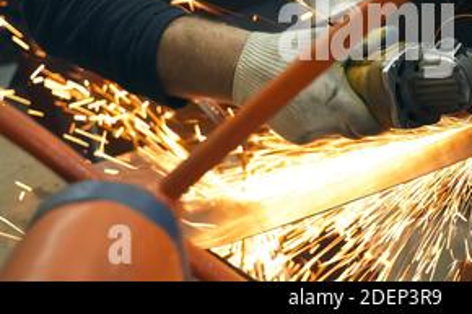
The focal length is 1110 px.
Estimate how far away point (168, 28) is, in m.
1.30
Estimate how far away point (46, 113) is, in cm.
170.6
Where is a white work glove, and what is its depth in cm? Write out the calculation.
Location: (311, 101)
Edge pixels: (243, 49), (367, 135)
Size in the image = sqrt((367 - 243)**2 + (135 - 49)**2) = 151 px
Actual size ~ 16.5 cm
Depth = focal length * actual size / size in the image = 1110 * 16.5 / 151 = 121.3 cm
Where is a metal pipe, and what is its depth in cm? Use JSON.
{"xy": [284, 87], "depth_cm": 89.1}
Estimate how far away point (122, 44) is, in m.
1.30
